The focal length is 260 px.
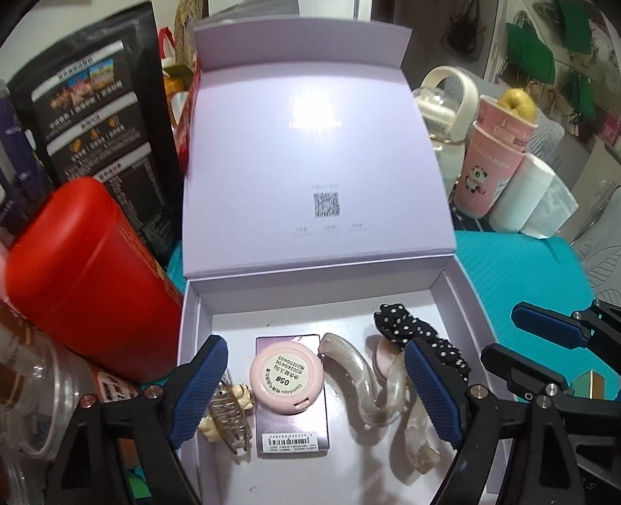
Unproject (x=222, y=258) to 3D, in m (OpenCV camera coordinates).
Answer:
(-0.064, 0.004, 0.177)

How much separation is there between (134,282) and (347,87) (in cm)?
24.6

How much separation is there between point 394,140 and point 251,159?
0.411ft

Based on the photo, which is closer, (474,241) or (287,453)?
(287,453)

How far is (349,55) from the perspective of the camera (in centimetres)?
21.6

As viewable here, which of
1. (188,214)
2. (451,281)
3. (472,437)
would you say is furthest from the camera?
(451,281)

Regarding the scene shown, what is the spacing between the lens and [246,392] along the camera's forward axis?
0.462 feet

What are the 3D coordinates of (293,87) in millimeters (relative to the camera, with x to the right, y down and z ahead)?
(-17, -159, 209)

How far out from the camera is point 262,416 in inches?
5.80

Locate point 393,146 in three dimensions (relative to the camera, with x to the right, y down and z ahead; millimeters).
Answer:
(73, -94, 205)

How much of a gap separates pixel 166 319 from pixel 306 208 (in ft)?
0.438

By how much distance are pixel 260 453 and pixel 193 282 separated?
0.137m

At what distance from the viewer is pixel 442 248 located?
0.194 metres

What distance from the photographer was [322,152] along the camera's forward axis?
0.646 ft

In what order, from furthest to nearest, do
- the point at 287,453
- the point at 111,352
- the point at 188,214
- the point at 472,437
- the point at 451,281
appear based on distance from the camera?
the point at 451,281, the point at 188,214, the point at 287,453, the point at 111,352, the point at 472,437

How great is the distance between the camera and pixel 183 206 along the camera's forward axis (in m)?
0.181

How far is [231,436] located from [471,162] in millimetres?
395

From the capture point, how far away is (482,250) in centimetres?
26.6

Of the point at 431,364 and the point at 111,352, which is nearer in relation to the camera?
the point at 431,364

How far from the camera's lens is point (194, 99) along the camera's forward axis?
0.193 metres

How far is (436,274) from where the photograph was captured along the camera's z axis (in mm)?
214

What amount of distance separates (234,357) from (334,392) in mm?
85

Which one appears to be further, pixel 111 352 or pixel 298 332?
pixel 298 332
